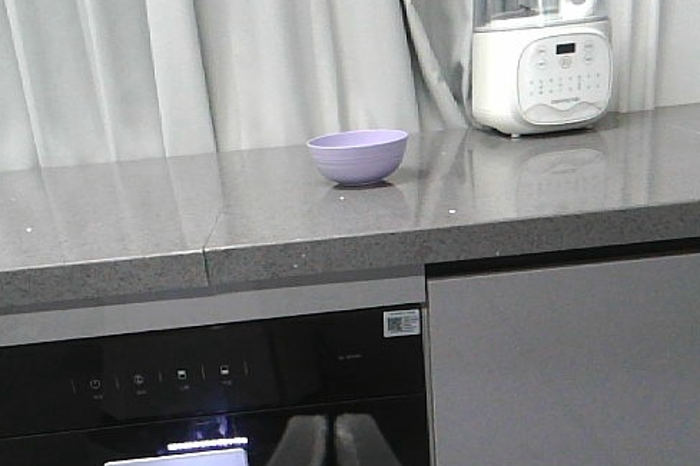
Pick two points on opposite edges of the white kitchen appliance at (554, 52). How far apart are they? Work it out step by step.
True span ≈ 21.7 cm
Opposite edges: (473, 52), (610, 52)
Span in pixels = 610 − 473 = 137 px
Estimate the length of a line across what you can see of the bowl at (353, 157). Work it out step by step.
True span ≈ 11.4 cm
Opposite edges: (313, 160), (402, 154)
Span in pixels = √((402 − 313)² + (160 − 154)²) = 89 px
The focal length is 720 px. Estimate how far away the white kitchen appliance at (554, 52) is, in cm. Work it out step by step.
Depth = focal length × true span / span in pixels = 720 × 21.7 / 137 = 114.0 cm
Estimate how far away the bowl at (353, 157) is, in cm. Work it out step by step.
Depth = focal length × true span / span in pixels = 720 × 11.4 / 89 = 92.2 cm
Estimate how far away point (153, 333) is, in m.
0.781
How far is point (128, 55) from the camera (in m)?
1.285
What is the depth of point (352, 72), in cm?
132.0
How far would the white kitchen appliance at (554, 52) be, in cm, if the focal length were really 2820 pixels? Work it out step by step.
Depth = focal length × true span / span in pixels = 2820 × 21.7 / 137 = 446.7 cm
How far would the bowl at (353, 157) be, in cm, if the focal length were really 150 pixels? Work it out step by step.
Depth = focal length × true span / span in pixels = 150 × 11.4 / 89 = 19.2 cm
